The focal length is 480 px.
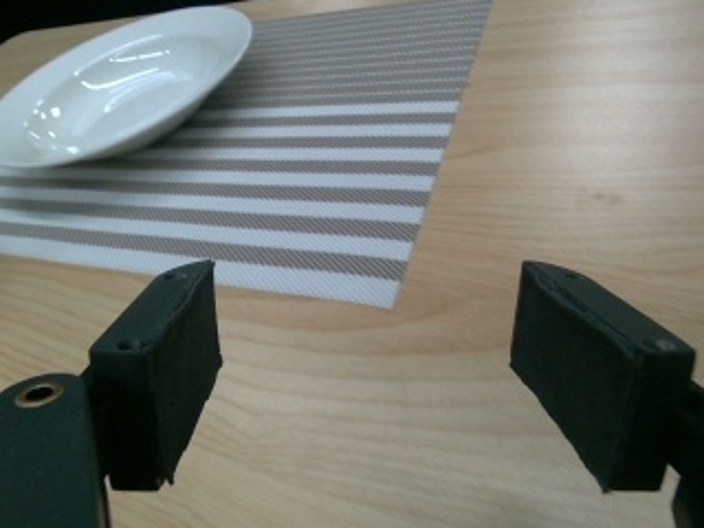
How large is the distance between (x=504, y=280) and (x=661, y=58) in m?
0.174

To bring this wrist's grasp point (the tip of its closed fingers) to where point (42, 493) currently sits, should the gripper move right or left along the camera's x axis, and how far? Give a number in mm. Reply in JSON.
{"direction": "left", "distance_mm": 35}

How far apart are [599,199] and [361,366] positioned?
12.5 cm

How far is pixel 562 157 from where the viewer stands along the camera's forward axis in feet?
0.761

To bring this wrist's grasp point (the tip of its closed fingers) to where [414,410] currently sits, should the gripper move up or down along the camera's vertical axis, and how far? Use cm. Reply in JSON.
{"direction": "down", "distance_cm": 4.4}

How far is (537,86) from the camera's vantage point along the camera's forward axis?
27.4 cm

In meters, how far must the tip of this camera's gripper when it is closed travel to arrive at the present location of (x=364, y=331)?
0.082

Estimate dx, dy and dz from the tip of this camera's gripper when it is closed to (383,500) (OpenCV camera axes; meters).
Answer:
(0.007, 0.067, 0.037)

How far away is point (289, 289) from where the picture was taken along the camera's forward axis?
21.5 centimetres

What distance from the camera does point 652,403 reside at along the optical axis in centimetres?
7.0

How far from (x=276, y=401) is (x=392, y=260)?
0.078 metres

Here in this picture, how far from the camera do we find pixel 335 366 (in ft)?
0.604

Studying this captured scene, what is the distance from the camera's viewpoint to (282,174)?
0.895 ft

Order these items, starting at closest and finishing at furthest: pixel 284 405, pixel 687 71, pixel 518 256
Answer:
1. pixel 284 405
2. pixel 518 256
3. pixel 687 71

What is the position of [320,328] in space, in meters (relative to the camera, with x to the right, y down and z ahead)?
(-0.013, 0.027, 0.197)

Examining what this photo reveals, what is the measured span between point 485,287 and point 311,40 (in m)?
0.286

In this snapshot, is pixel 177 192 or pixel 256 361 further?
pixel 177 192

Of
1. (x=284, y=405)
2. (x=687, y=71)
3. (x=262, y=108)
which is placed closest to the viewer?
(x=284, y=405)

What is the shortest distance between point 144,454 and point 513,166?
0.697ft

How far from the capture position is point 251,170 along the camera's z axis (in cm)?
28.3

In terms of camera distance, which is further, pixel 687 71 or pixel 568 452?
pixel 687 71

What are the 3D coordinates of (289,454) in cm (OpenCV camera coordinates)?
(-2.2, 6.6, 16.5)

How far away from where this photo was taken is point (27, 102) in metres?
0.359

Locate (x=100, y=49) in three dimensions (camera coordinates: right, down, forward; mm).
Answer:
(-215, -183, 395)

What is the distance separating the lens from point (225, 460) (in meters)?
0.168

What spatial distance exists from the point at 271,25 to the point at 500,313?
0.364 metres

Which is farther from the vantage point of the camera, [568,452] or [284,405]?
[284,405]
